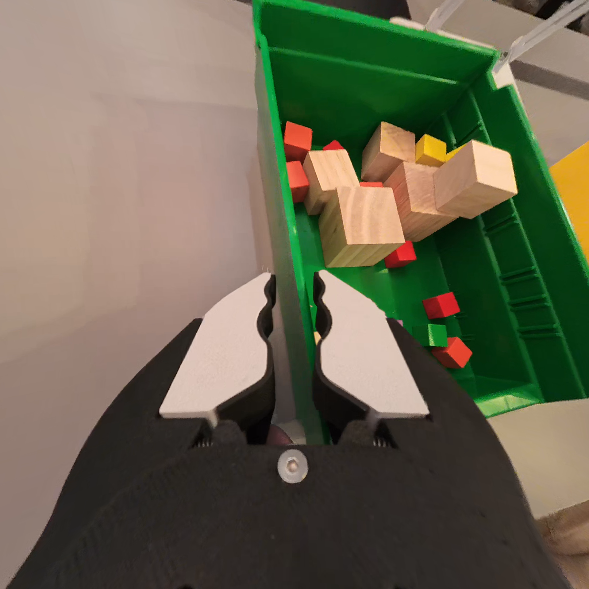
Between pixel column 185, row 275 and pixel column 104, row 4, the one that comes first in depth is pixel column 185, row 275.
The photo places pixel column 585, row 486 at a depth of 9.8 inches.
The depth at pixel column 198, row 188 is 8.9 inches.
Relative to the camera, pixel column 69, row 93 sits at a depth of 8.5 inches.
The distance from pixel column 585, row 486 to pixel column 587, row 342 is 7.8 inches.
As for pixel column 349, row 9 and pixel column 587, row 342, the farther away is pixel column 349, row 9.
